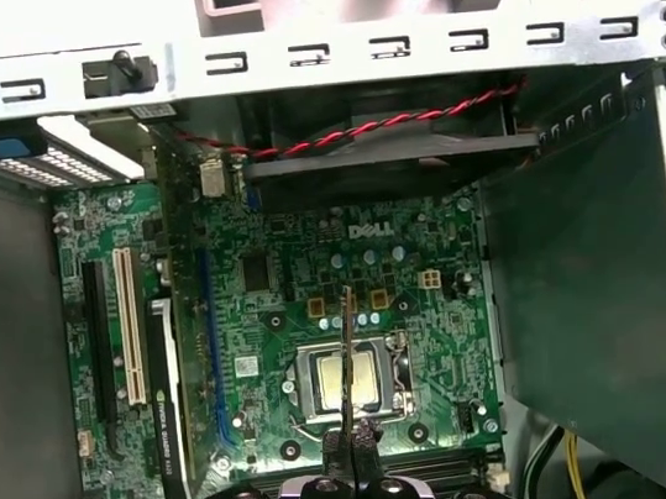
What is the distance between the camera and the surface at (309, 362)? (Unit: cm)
I'd say 27.8cm.
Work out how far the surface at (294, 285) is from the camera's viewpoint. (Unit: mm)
The depth is 284mm.
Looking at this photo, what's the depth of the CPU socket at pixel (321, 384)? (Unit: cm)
Roughly 27.7cm.
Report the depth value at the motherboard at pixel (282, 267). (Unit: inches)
Maybe 11.2in.
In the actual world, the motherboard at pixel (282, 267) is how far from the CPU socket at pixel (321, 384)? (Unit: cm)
roughly 7.1cm
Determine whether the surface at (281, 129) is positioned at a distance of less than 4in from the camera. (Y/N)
N
